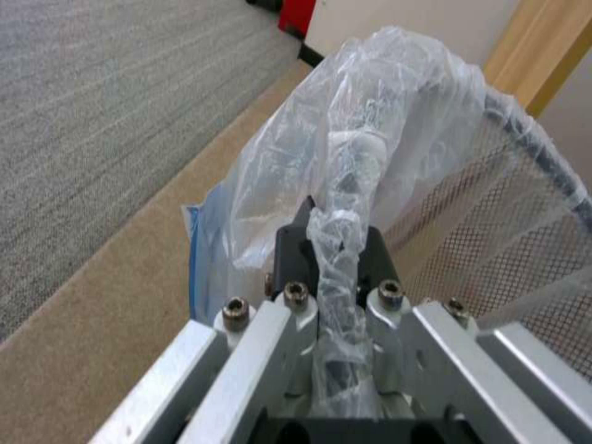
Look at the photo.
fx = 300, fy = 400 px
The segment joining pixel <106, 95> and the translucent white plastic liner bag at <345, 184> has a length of 30.4 inches.
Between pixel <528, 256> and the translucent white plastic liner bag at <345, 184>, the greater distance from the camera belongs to pixel <528, 256>.
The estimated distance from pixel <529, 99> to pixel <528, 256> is 17.6 inches.
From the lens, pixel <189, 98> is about 31.8 inches away.
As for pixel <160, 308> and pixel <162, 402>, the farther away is pixel <160, 308>.
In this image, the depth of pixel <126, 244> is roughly 19.9 inches.
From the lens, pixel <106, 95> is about 27.4 inches away.
